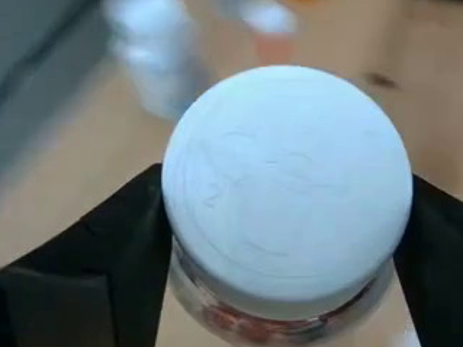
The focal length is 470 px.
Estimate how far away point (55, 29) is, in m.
1.706
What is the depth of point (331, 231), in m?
0.080
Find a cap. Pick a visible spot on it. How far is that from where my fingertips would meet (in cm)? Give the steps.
Where the fingertips would meet: pixel (289, 194), depth ≈ 11.0 cm
Cap: pixel (288, 185), depth ≈ 8.3 cm
Ahead = object depth − fingertip depth = 8.3 − 11.0 = -2.7 cm
Right of the fingertips ≈ -0.3 cm
Down from the fingertips ≈ -0.6 cm
Straight-line distance = √(ahead² + right² + down²) = √((-2.7)² + (-0.3)² + (-0.6)²) = 2.8 cm
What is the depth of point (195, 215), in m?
0.082
